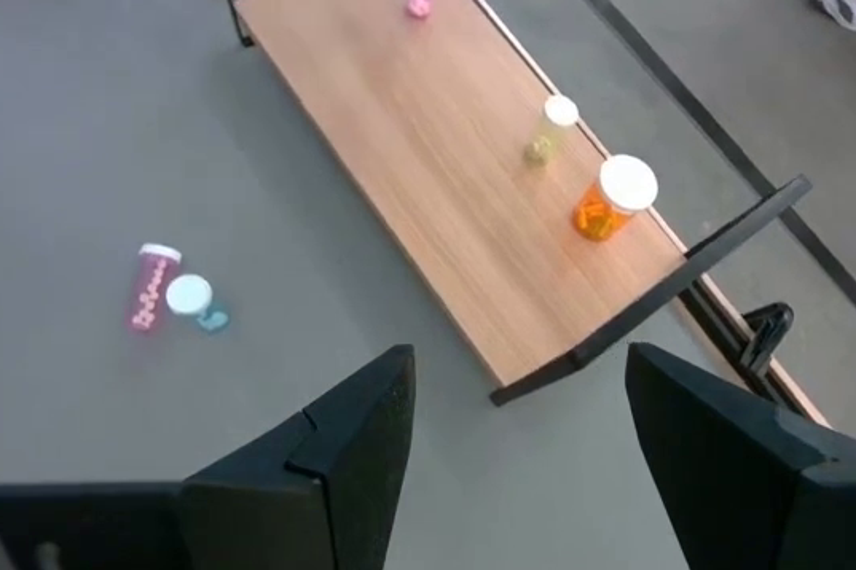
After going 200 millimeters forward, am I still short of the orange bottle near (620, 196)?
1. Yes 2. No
1. Yes

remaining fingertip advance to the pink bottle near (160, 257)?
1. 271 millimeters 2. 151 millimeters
1. 271 millimeters

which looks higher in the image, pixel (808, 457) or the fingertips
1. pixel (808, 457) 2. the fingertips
2. the fingertips

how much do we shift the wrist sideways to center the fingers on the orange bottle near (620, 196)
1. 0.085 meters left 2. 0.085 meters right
2. 0.085 meters right

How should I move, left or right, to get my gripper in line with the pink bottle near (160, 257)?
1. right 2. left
2. left

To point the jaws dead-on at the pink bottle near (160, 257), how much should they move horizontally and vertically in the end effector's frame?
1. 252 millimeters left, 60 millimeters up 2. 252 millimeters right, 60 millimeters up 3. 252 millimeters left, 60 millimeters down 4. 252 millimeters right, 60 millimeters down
3. 252 millimeters left, 60 millimeters down

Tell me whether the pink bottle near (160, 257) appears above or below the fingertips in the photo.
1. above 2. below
1. above

